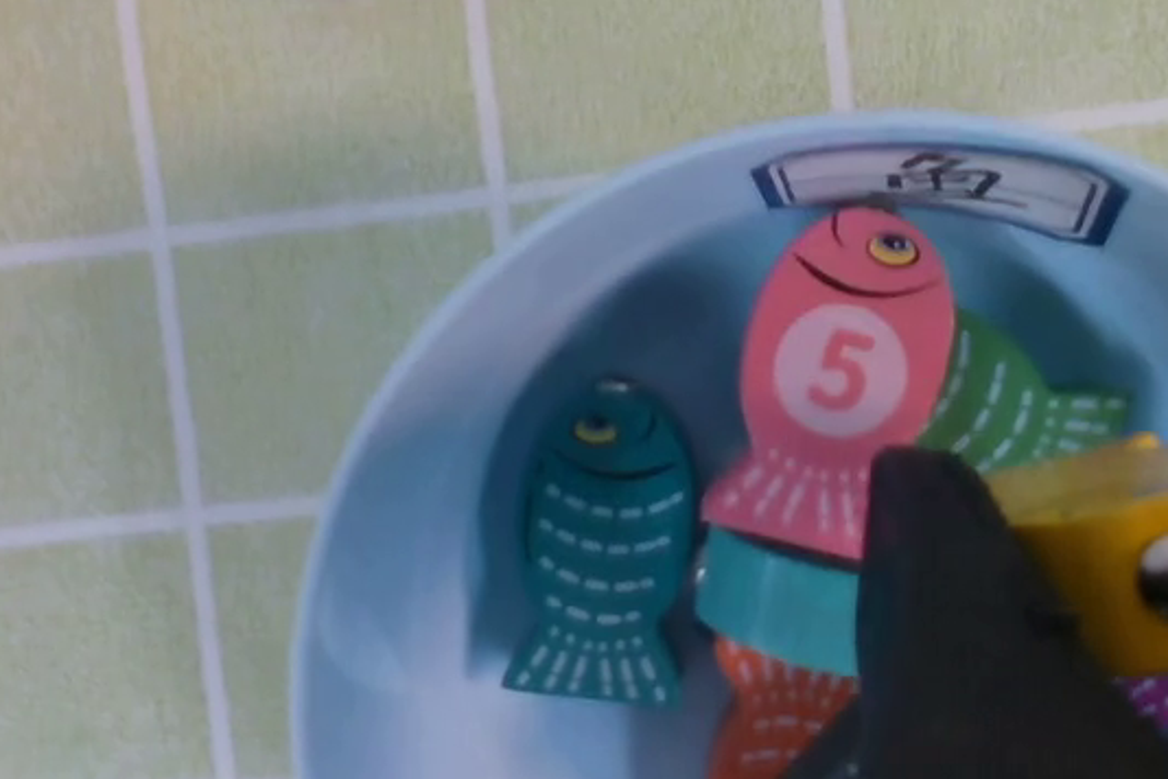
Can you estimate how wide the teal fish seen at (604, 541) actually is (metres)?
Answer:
0.021 m
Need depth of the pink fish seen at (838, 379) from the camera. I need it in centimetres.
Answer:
15.2 cm
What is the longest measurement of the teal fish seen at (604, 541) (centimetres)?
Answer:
4.0 cm
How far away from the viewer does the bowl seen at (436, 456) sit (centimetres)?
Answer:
15.5 cm
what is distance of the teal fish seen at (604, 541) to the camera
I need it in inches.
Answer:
6.5 in
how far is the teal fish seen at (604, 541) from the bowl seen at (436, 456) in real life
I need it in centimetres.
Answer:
2.5 cm
